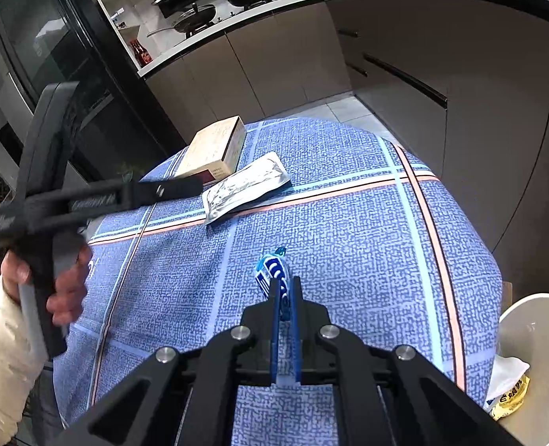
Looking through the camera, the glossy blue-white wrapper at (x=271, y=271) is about 0.142 m away.
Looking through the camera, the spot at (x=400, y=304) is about 0.131 m away.
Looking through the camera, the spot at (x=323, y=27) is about 1.102 m away.
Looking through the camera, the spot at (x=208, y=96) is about 1.434 m away.
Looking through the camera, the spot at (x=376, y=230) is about 0.171 m away.
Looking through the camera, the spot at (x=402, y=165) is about 0.199 m away.
